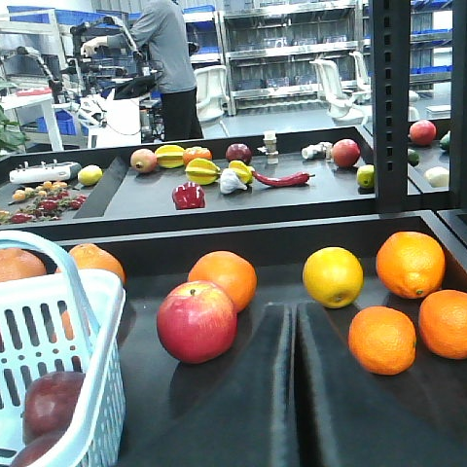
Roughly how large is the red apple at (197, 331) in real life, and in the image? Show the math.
Physical size ≈ 9.9 cm
Edges: (197, 281), (197, 363)
Apparent size = 363 − 281 = 82 px
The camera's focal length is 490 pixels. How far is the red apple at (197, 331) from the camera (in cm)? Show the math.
Depth = focal length × physical size / apparent size = 490 × 9.9 / 82 = 59.2 cm
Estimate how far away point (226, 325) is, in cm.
59.0
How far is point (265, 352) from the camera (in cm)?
9.3
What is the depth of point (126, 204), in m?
1.266
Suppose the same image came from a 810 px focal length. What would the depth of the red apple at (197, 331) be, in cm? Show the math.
Depth = focal length × physical size / apparent size = 810 × 9.9 / 82 = 97.8 cm
